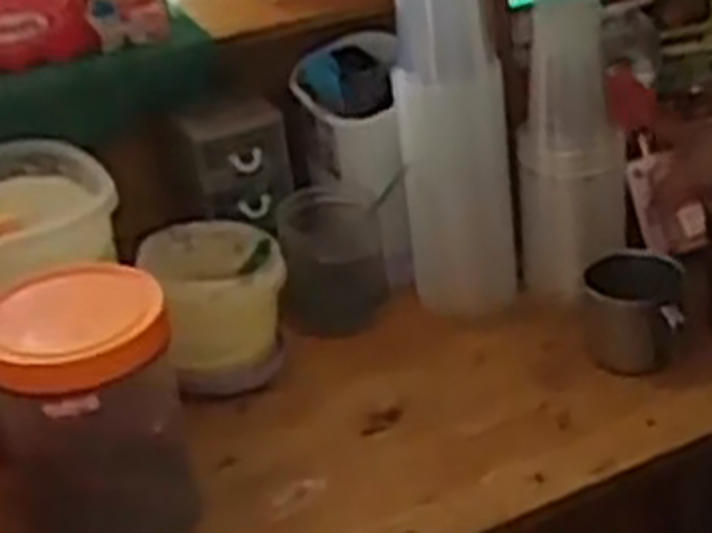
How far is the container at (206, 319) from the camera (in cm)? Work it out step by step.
Opposite edges: (210, 220), (210, 396)
Actual span ~ 14.9 cm
Apparent span = 396 - 220 = 176 px
Focal length ~ 1390 px
Depth = focal length * actual span / apparent span = 1390 * 14.9 / 176 = 117.7 cm
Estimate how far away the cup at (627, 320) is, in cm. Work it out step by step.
Opposite edges: (633, 249), (633, 376)
Actual span ~ 10.4 cm
Apparent span = 376 - 249 = 127 px
Depth = focal length * actual span / apparent span = 1390 * 10.4 / 127 = 113.8 cm
